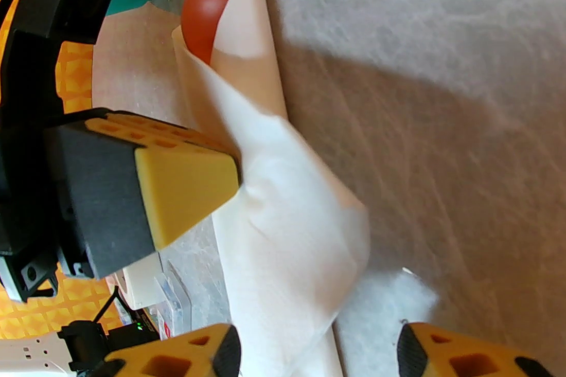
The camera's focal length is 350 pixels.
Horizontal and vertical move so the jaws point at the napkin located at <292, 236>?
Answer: 0.009 m left, then 0.009 m up.
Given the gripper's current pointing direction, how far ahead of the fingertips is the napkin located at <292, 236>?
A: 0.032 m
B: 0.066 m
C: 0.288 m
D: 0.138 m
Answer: A: 0.032 m
